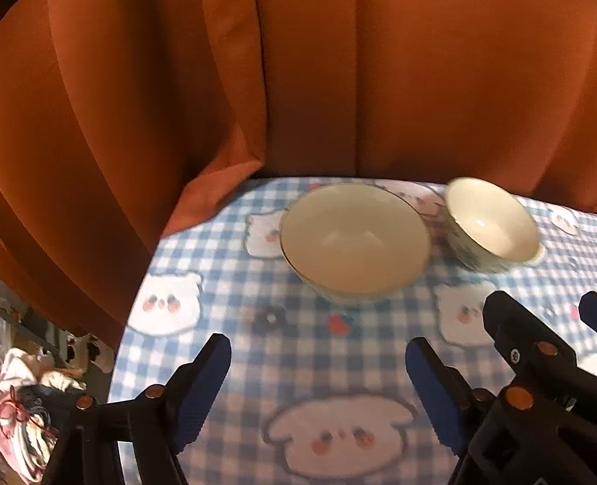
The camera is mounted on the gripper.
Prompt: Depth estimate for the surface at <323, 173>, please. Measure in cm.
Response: It's 37.7 cm away.

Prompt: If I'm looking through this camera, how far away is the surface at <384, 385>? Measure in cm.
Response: I'd estimate 19.7 cm.

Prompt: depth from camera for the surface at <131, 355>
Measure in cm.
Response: I'd estimate 22.3 cm.

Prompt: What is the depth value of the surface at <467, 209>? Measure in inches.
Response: I'd estimate 10.7 in.

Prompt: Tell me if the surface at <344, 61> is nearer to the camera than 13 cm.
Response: No

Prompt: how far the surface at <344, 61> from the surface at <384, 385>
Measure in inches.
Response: It's about 12.4 in.

